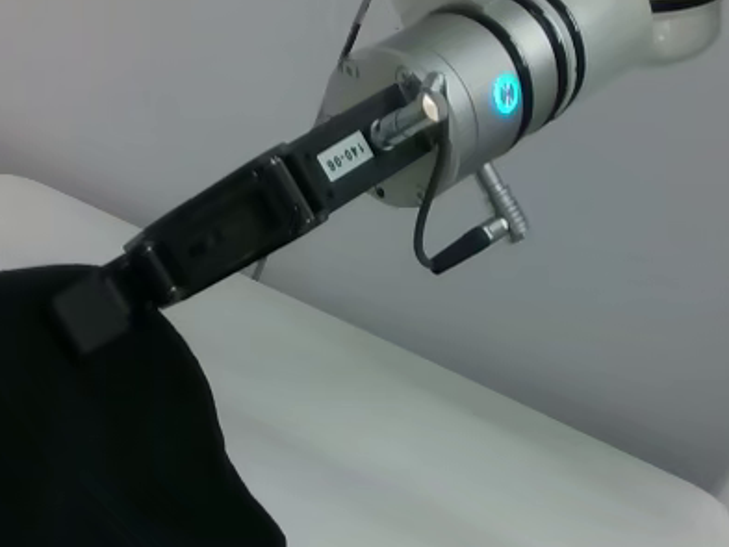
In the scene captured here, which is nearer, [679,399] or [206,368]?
[206,368]

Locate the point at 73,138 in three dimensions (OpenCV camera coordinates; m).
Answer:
(-0.228, -0.106, 0.881)

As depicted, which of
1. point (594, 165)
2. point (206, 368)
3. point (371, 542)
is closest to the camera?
point (371, 542)

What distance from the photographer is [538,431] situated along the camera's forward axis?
0.797m

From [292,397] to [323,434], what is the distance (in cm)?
4.1

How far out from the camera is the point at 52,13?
858 mm

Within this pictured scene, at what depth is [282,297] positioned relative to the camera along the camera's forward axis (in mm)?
842

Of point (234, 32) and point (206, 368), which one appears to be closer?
point (206, 368)

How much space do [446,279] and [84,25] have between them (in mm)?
334

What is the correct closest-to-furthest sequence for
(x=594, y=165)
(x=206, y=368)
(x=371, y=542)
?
1. (x=371, y=542)
2. (x=206, y=368)
3. (x=594, y=165)

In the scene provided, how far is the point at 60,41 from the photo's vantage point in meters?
0.863

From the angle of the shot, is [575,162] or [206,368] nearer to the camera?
[206,368]

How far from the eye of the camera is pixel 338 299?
0.882 metres

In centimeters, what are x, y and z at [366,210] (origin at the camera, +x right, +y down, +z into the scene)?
(0.1, -4.8, 86.2)

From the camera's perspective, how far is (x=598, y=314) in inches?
33.70

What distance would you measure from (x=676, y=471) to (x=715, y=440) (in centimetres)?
3.7

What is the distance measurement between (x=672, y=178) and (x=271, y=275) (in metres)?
0.303

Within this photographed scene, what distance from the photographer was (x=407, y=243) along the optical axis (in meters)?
0.865

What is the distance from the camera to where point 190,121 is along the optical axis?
86.4cm

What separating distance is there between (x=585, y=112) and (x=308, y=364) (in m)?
0.272

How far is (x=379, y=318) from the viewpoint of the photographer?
87.9 cm

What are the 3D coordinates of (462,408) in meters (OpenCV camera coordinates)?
(0.067, 0.093, 0.774)

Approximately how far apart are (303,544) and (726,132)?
466mm
